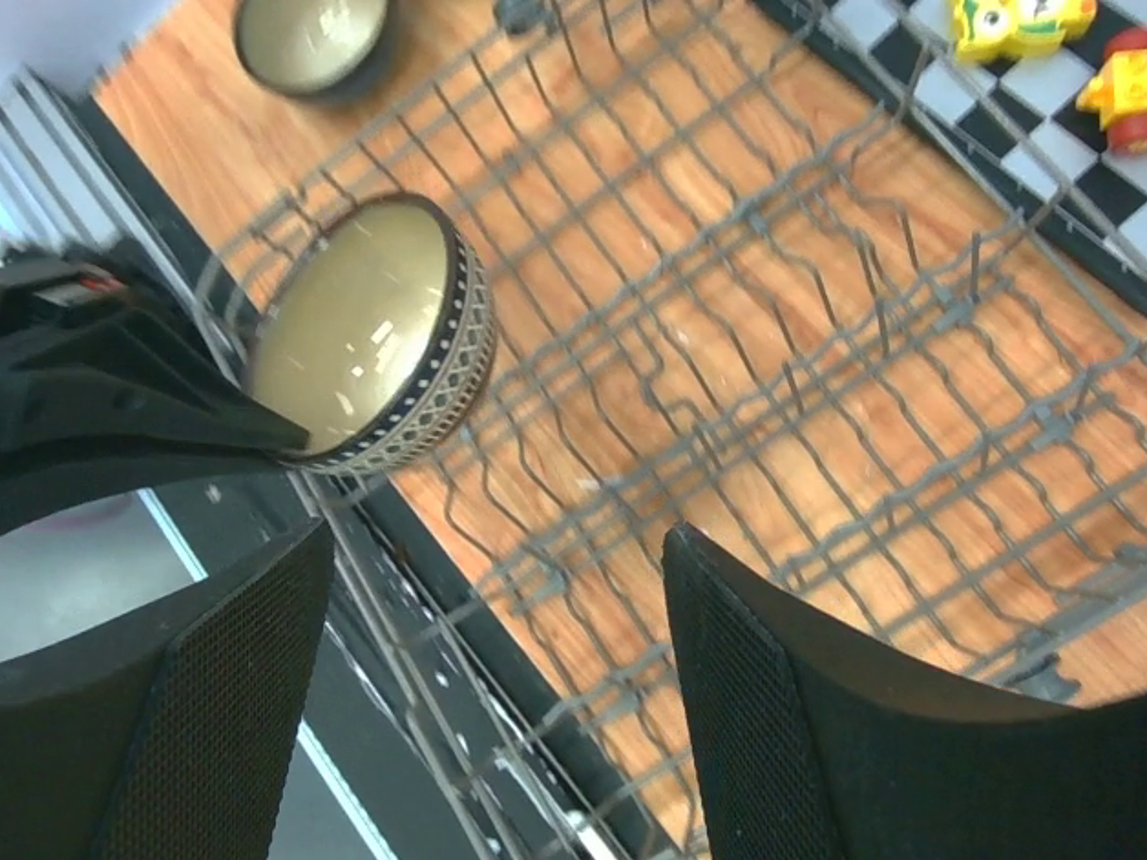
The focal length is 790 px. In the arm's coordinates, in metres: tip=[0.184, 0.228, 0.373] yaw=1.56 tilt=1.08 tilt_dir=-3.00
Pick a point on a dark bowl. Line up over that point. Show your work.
Dark bowl: at (375, 342)
Spot straight below the gripper: (669, 573)
Error right in the image ≈ -0.080 m
Error up in the image ≈ 0.077 m
Image right, in the arm's axes = (cos(yaw), sin(yaw)) = (cos(1.56), sin(1.56)) = (0.011, 1.000)
Image up, in the arm's axes = (-sin(yaw), cos(yaw)) = (-1.000, 0.011)
Move = error right × image right + error up × image up = -0.080 × (0.011, 1.000) + 0.077 × (-1.000, 0.011) = (-0.078, -0.079) m
New position = tip + move = (0.184, 0.228) + (-0.078, -0.079) = (0.106, 0.149) m
Distance to move = √((-0.078)² + (-0.079)²) = 0.111 m
Lined up before the move (within 0.02 m)? 0.111 ≥ 0.02, so no
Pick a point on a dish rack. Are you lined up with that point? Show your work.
Dish rack: at (815, 366)
Spot straight below the gripper: (669, 573)
Error right in the image ≈ 0.093 m
Error up in the image ≈ 0.126 m
Image right, in the arm's axes = (cos(yaw), sin(yaw)) = (cos(1.56), sin(1.56)) = (0.011, 1.000)
Image up, in the arm's axes = (-sin(yaw), cos(yaw)) = (-1.000, 0.011)
Move = error right × image right + error up × image up = 0.093 × (0.011, 1.000) + 0.126 × (-1.000, 0.011) = (-0.125, 0.094) m
New position = tip + move = (0.184, 0.228) + (-0.125, 0.094) = (0.059, 0.322) m
Distance to move = √((-0.125)² + 0.094²) = 0.156 m
Lined up (within 0.02 m)? 0.156 ≥ 0.02, so no
